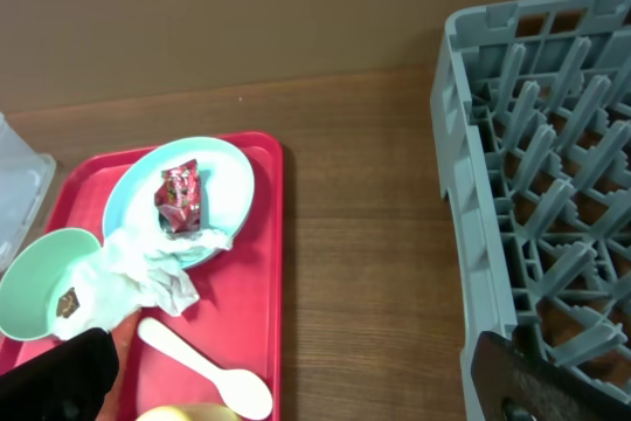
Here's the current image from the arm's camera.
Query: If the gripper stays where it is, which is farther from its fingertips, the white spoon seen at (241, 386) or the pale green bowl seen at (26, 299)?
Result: the pale green bowl
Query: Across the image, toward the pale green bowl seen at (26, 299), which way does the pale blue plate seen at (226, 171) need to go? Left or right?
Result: left
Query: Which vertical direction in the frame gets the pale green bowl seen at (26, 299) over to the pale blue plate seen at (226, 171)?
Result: up
